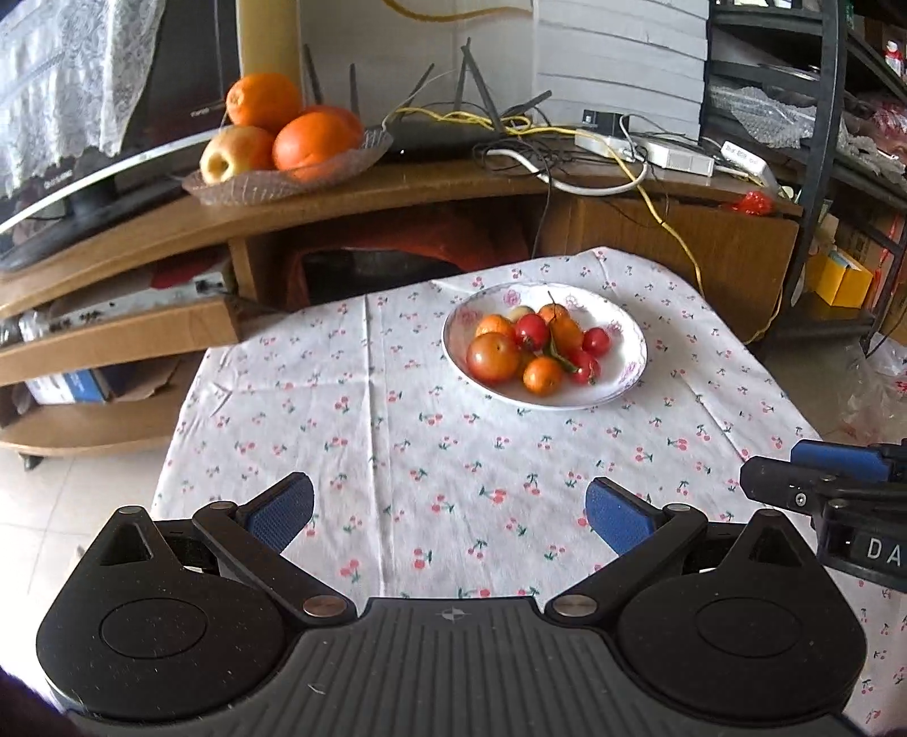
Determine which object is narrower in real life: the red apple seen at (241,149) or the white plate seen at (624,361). The red apple.
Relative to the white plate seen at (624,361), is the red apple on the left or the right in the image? Left.
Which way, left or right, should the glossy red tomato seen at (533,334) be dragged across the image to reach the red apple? Left.
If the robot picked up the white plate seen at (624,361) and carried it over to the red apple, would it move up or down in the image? Up.
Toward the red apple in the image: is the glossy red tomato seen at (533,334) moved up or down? Up.
